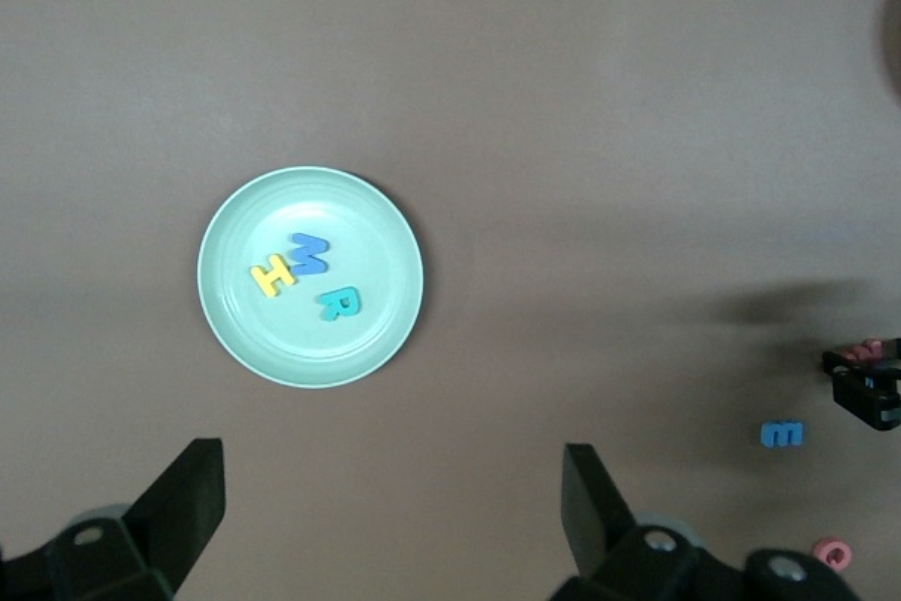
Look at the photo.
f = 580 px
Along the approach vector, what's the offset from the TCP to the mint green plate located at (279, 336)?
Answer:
367mm
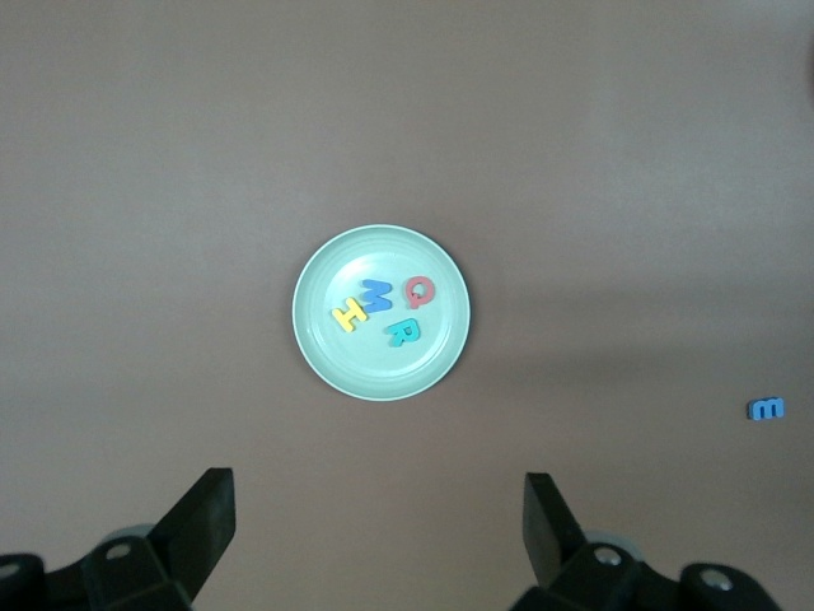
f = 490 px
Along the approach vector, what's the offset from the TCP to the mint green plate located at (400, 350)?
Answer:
412mm
